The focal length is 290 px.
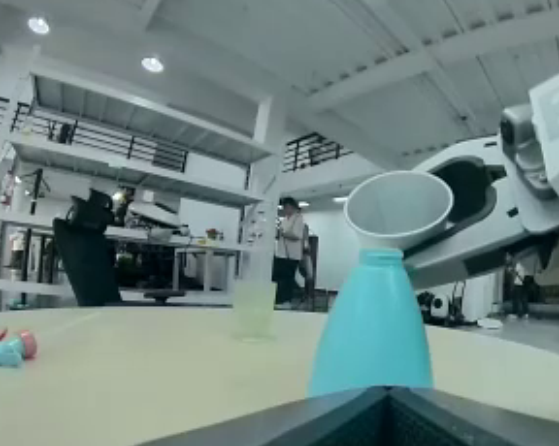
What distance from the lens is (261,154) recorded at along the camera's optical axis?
269.6 centimetres

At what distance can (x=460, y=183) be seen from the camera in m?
0.206

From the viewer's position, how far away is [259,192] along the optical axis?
2791 mm

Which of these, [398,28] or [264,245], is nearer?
[398,28]

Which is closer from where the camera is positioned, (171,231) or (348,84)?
(171,231)

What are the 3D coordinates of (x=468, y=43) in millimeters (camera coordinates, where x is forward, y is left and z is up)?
(1863, -1420, 1539)

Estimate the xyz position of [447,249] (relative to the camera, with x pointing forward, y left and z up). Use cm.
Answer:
(16.4, -10.5, -1.6)

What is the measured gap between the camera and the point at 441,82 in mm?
2495

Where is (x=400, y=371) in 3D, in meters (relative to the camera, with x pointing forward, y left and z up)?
(0.128, -0.058, -0.076)

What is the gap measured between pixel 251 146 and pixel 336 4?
4.389 ft

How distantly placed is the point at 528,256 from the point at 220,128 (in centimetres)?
242.7

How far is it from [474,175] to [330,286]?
577.8 centimetres

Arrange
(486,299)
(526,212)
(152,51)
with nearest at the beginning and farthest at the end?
(526,212), (152,51), (486,299)

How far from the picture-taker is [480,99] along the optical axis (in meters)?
2.589

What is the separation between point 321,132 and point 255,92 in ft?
3.198

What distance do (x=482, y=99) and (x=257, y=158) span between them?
2489 mm

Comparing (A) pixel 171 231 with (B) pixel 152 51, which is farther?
(B) pixel 152 51

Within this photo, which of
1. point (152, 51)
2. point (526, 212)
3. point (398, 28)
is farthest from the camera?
point (152, 51)

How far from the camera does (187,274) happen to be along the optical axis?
6.009 metres

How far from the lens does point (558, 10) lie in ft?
4.015

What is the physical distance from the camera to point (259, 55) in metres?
2.872

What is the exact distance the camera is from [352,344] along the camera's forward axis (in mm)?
140

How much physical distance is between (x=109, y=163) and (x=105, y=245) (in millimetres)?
584
